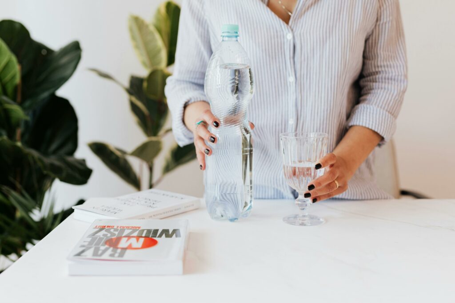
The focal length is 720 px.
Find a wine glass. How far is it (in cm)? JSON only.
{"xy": [302, 170], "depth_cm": 111.9}
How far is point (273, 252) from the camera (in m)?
1.009
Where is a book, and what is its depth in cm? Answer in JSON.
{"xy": [136, 206], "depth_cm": 118.2}
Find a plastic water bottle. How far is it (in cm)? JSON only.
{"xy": [229, 130], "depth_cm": 112.7}
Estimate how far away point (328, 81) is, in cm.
132.7
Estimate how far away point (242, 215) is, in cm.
115.4
